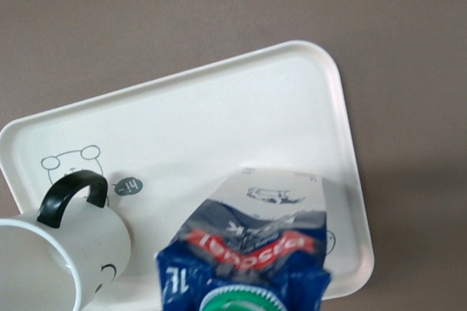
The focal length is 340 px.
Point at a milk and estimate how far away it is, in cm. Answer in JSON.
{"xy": [248, 245], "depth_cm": 14.9}
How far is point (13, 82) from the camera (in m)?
0.293
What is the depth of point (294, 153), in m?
0.285
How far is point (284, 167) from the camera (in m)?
0.289
